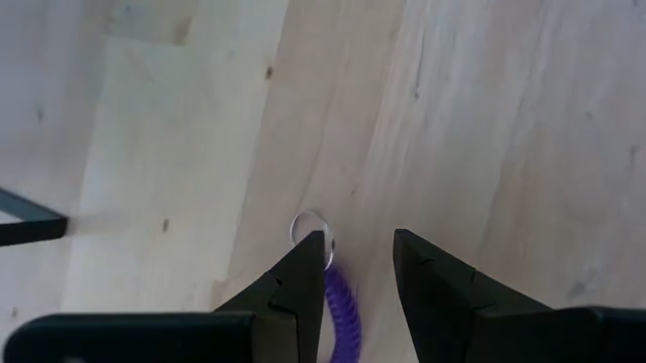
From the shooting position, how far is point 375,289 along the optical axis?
0.414 ft

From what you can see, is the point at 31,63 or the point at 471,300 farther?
the point at 31,63

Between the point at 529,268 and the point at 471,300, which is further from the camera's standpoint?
the point at 529,268

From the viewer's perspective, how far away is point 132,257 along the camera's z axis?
0.528 feet

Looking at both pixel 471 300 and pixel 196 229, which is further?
pixel 196 229

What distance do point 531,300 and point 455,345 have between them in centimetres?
1.7

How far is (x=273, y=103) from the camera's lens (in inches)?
5.43

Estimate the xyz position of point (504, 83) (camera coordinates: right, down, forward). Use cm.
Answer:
(6.2, -3.5, 11.3)

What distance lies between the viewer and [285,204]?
13.7cm

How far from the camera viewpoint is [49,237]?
169mm

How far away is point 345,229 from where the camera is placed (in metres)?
0.130

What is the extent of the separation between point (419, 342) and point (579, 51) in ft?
0.346

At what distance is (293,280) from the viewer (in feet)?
0.232

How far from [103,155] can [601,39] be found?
0.214 metres

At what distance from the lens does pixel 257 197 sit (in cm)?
14.1

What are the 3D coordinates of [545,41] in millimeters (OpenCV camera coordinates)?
(74, -48, 109)

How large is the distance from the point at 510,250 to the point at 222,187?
117mm

